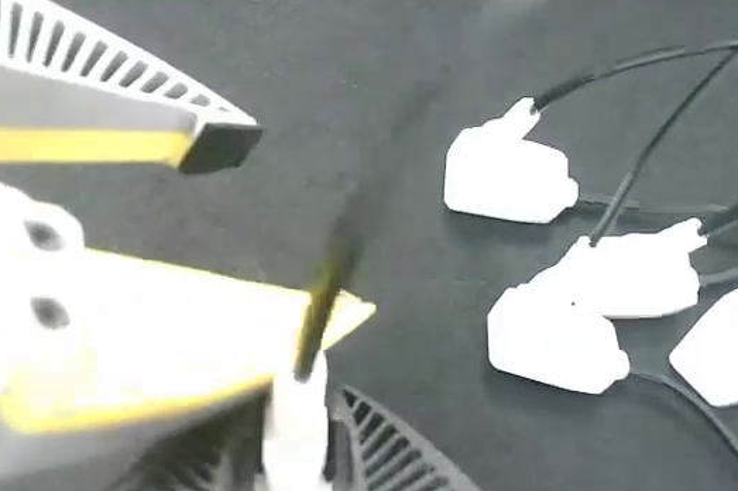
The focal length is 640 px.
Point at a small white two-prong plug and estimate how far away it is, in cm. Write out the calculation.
Location: (292, 474)
Edges: (262, 448), (328, 445)
Apparent size = √((328 - 262)² + (448 - 445)²) = 66 px
Real size ≈ 1.2 cm
Depth = focal length · real size / apparent size = 640 · 1.2 / 66 = 11.6 cm
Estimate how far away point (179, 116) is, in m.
0.12
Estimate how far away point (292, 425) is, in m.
0.11
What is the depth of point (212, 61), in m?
0.28
